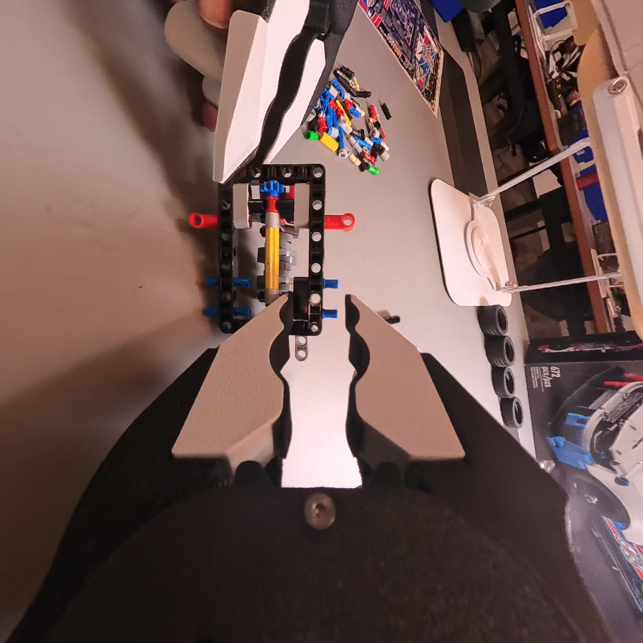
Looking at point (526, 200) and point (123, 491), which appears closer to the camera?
point (123, 491)

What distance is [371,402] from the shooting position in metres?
0.075

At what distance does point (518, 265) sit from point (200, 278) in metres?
2.502

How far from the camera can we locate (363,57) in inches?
11.54

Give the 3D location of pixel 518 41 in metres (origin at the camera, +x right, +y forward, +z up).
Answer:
(1.063, 1.458, 1.514)

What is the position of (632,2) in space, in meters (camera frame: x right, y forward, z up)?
(0.274, 0.238, 0.281)

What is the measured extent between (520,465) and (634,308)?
0.342 meters

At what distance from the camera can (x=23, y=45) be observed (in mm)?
120

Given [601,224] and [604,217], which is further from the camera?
[604,217]

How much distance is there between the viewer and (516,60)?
1.414m

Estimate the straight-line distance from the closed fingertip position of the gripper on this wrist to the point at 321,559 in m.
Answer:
0.121

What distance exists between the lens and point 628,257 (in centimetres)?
26.1

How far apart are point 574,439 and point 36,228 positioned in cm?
61.1

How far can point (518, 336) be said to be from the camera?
1.532 feet

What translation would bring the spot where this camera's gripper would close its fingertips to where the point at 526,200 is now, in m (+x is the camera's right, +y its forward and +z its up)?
(2.208, 2.751, 1.289)

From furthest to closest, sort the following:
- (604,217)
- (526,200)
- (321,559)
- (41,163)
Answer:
(526,200) > (604,217) > (41,163) > (321,559)

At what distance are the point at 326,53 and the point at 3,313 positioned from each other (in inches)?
8.35

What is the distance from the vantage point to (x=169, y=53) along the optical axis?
0.161 metres

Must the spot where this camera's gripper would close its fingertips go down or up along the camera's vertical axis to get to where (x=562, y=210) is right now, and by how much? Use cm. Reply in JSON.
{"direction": "up", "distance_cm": 53.1}

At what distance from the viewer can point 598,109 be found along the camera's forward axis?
0.829 ft

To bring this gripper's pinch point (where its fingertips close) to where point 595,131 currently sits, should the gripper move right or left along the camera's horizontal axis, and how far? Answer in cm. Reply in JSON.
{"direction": "right", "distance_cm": 26.9}

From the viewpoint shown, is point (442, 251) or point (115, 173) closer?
point (115, 173)

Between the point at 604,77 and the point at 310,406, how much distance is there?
0.401 meters

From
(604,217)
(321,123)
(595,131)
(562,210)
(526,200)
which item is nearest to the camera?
(321,123)

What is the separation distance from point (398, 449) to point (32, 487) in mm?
138

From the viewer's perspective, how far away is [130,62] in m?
0.147

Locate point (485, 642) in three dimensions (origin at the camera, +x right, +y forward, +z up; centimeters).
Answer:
(2.2, 3.7, -4.4)
